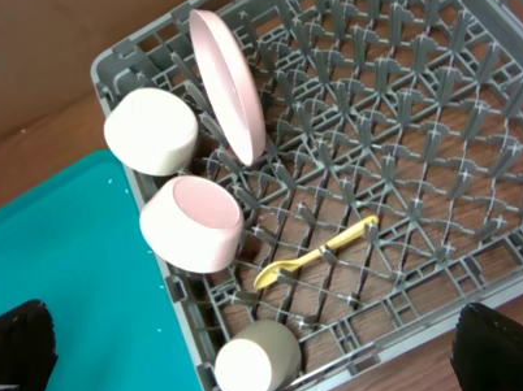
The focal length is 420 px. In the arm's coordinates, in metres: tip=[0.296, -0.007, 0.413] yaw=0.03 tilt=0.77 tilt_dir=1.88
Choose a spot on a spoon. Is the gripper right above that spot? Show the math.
Spoon: at (353, 231)
Where the gripper would land: (347, 307)
Error right in the picture ≈ 0.012 m
Error up in the picture ≈ 0.081 m
Picture right, in the arm's axes = (cos(yaw), sin(yaw)) = (cos(0.03), sin(0.03)) = (1.000, 0.030)
Picture up, in the arm's axes = (-sin(yaw), cos(yaw)) = (-0.030, 1.000)
Move = error right * picture right + error up * picture up = 0.012 * (1.000, 0.030) + 0.081 * (-0.030, 1.000) = (0.010, 0.081) m
Target = tip + move = (0.296, -0.007) + (0.010, 0.081) = (0.306, 0.074) m
Distance to move = sqrt(0.010^2 + 0.081^2) = 0.082 m
Lined up (within 0.02 m)? 0.082 >= 0.02, so no
